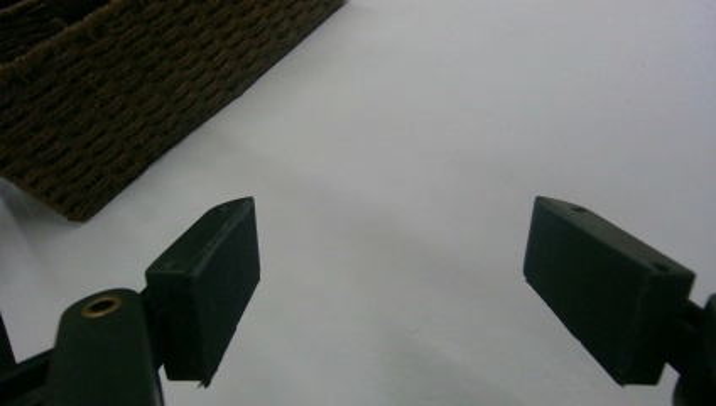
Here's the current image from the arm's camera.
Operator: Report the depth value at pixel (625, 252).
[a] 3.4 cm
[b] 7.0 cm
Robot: [b]
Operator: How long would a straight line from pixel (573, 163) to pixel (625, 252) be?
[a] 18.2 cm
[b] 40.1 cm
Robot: [a]
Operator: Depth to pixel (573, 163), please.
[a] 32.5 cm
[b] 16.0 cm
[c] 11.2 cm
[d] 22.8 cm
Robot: [d]
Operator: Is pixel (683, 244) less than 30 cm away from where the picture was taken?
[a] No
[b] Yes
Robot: [b]
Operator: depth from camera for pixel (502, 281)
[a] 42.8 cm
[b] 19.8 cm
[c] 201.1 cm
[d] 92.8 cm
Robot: [b]
